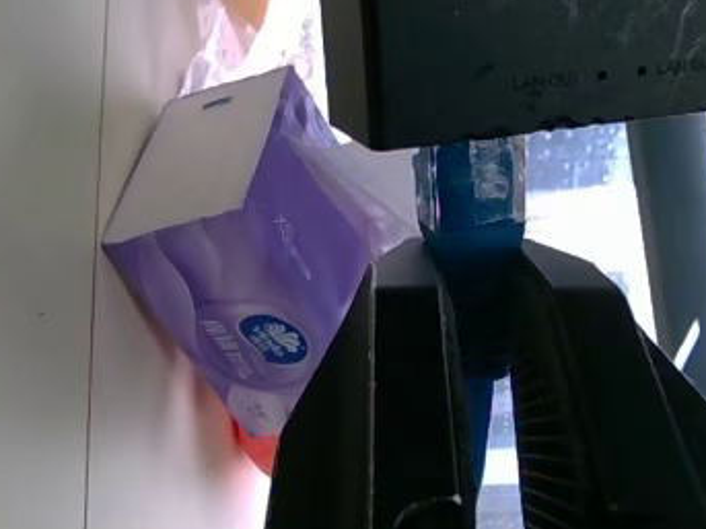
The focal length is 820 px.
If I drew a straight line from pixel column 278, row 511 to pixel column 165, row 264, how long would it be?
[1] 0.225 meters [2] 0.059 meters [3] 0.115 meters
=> 1
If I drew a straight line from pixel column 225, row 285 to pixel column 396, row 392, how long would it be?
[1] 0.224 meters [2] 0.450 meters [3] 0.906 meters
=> 1
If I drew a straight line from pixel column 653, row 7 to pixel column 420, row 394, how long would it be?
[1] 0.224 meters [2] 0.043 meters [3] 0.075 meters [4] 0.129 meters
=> 2
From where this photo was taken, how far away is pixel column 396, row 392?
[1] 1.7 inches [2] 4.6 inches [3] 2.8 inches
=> 3
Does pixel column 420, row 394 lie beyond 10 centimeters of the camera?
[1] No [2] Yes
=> 1
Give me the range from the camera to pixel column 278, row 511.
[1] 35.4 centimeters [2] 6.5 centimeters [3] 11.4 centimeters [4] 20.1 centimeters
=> 2
